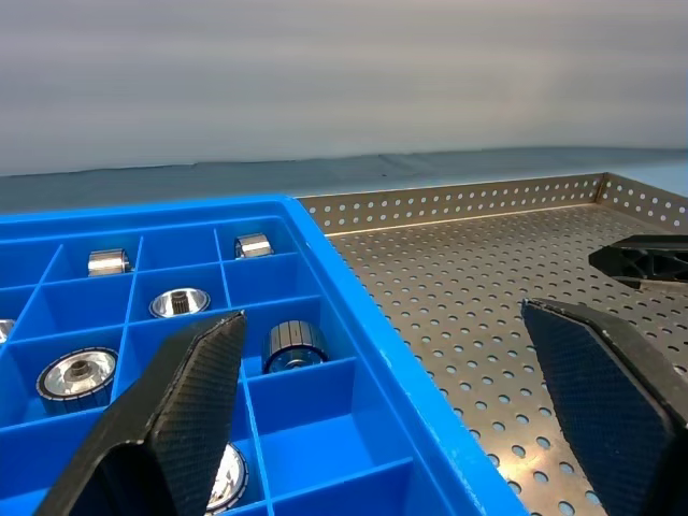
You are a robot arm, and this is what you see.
The point at (x=319, y=441) sits 194mm from the camera.
The camera is separated from the point at (x=118, y=261) by 271mm.
Between the point at (x=283, y=208) and the point at (x=286, y=389), the nearer to the camera turns out to be the point at (x=286, y=389).
Relative to the camera, the point at (x=200, y=392) sits at a depth of 75mm.
Out of the point at (x=393, y=370) and the point at (x=653, y=442), closest to the camera is the point at (x=653, y=442).
